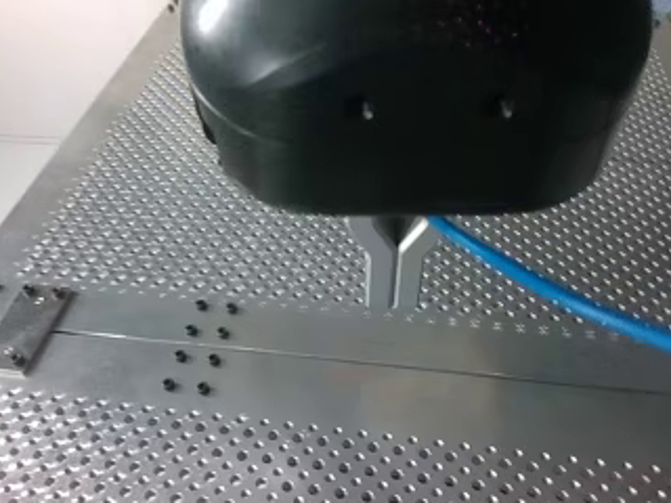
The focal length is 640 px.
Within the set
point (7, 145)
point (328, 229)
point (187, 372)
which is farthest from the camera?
point (7, 145)

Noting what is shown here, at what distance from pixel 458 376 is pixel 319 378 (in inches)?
4.63

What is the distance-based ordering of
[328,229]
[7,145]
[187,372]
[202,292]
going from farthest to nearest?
[7,145] → [328,229] → [202,292] → [187,372]

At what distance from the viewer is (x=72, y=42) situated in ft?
5.734

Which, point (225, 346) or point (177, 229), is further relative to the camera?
point (177, 229)

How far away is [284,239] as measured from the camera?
2.193 ft

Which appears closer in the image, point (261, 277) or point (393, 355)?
point (393, 355)

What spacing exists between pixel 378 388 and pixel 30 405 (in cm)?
29.1

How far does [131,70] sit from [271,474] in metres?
0.680

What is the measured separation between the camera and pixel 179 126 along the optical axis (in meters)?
0.830

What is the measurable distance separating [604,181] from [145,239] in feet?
1.665

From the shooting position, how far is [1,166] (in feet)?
6.423

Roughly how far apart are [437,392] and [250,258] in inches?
9.39

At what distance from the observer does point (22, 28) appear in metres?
1.741

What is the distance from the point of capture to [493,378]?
533mm

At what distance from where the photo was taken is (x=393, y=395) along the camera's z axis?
526 mm

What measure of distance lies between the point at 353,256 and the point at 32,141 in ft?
5.612

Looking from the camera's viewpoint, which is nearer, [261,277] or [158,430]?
[158,430]

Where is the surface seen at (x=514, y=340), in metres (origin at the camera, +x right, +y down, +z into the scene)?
(0.159, 0.079, 0.561)

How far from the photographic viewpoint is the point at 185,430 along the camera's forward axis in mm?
511

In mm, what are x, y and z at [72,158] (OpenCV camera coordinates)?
(-322, -114, 790)

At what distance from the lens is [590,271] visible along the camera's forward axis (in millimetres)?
617

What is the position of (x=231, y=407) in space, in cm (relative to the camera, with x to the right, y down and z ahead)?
(-8.6, 12.9, 52.4)
